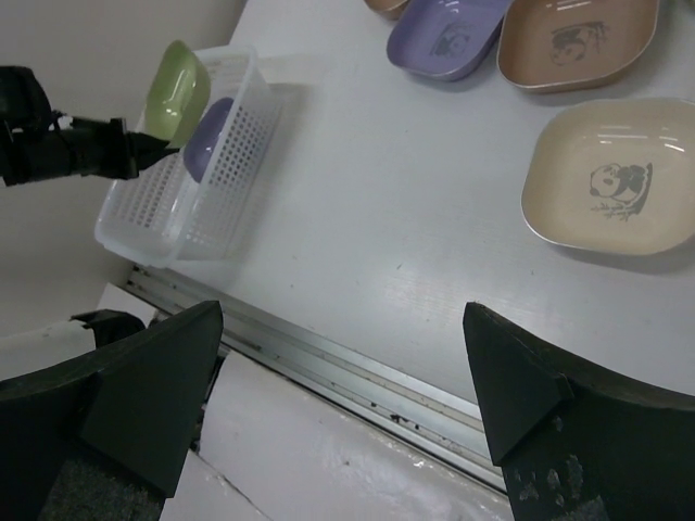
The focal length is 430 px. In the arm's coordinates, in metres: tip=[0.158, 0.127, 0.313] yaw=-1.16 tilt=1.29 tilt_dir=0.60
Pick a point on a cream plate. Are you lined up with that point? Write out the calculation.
Cream plate: at (609, 187)
Going straight down, the gripper lands at: (534, 378)
Gap right in the picture ≈ 0.090 m
Gap up in the picture ≈ 0.167 m
Picture right, in the arm's axes = (cos(yaw), sin(yaw)) = (cos(-1.16), sin(-1.16)) = (0.399, -0.917)
Picture up, in the arm's axes = (-sin(yaw), cos(yaw)) = (0.917, 0.399)
Move = gap right × picture right + gap up × picture up = 0.090 × (0.399, -0.917) + 0.167 × (0.917, 0.399) = (0.189, -0.016) m
Target = tip + move = (0.158, 0.127) + (0.189, -0.016) = (0.347, 0.111) m
Length of the move = √(0.189² + (-0.016)²) = 0.190 m
Lined up (within 0.02 m)? 0.190 ≥ 0.02, so no
